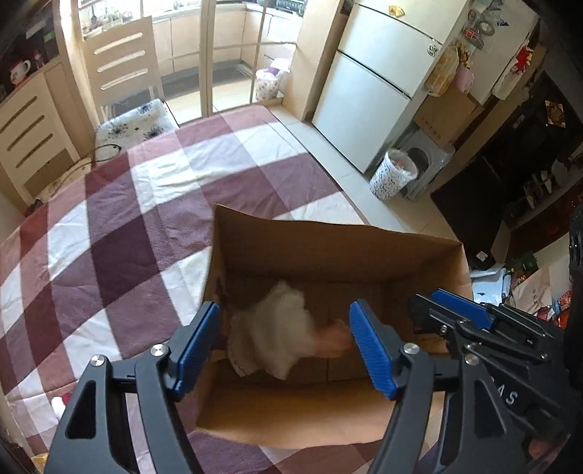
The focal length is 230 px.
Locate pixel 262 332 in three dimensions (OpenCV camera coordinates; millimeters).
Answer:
(-29, 95, 213)

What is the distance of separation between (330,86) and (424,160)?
0.791m

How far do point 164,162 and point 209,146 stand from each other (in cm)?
8.9

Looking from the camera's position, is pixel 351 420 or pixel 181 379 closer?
pixel 181 379

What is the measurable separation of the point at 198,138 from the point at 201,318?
0.391 m

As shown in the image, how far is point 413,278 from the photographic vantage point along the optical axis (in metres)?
0.247

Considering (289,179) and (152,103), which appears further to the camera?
(152,103)

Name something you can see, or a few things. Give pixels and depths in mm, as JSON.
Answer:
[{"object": "cardboard box", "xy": [328, 244], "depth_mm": 185}]

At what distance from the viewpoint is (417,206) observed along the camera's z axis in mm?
1499

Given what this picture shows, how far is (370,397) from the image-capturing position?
0.564 feet

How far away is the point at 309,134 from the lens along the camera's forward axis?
1.575 metres

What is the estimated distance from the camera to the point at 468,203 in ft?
5.608

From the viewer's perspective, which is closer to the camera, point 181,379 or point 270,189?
point 181,379

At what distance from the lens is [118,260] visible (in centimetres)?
25.7

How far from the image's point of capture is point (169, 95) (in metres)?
1.508

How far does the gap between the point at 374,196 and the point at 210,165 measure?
128.2cm

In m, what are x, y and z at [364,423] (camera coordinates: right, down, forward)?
(0.054, 0.132, 0.116)

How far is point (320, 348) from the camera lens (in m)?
0.212
